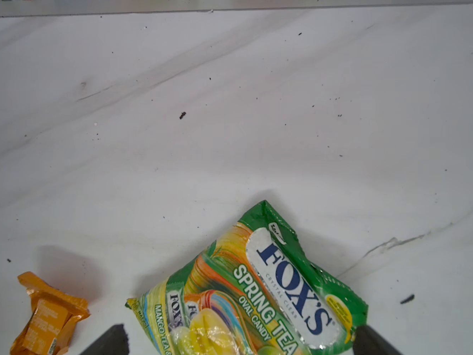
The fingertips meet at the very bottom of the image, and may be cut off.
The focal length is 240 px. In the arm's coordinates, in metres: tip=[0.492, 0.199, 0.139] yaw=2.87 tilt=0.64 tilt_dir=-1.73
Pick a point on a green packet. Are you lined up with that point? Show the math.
Green packet: pixel (249, 315)
Spot straight below the gripper: (250, 297)
Error right in the image ≈ -0.001 m
Error up in the image ≈ -0.013 m
Image right, in the arm's axes = (cos(yaw), sin(yaw)) = (cos(2.87), sin(2.87)) = (-0.963, 0.268)
Image up, in the arm's axes = (-sin(yaw), cos(yaw)) = (-0.268, -0.963)
Move = error right × image right + error up × image up = -0.001 × (-0.963, 0.268) + (-0.013) × (-0.268, -0.963) = (0.004, 0.012) m
Goal = tip + move = (0.492, 0.199) + (0.004, 0.012) = (0.496, 0.211) m
Distance to move = √(0.004² + 0.012²) = 0.013 m
Lined up (within 0.02 m)? 0.013 < 0.02, so yes
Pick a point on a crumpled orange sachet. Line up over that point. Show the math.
Crumpled orange sachet: pixel (47, 322)
Spot straight below the gripper: (250, 297)
Error right in the image ≈ -0.176 m
Error up in the image ≈ -0.026 m
Image right, in the arm's axes = (cos(yaw), sin(yaw)) = (cos(2.87), sin(2.87)) = (-0.963, 0.268)
Image up, in the arm's axes = (-sin(yaw), cos(yaw)) = (-0.268, -0.963)
Move = error right × image right + error up × image up = -0.176 × (-0.963, 0.268) + (-0.026) × (-0.268, -0.963) = (0.176, -0.022) m
Goal = tip + move = (0.492, 0.199) + (0.176, -0.022) = (0.668, 0.177) m
Distance to move = √(0.176² + (-0.022)²) = 0.177 m
Lined up to begin with (within 0.02 m)? 0.177 ≥ 0.02, so no
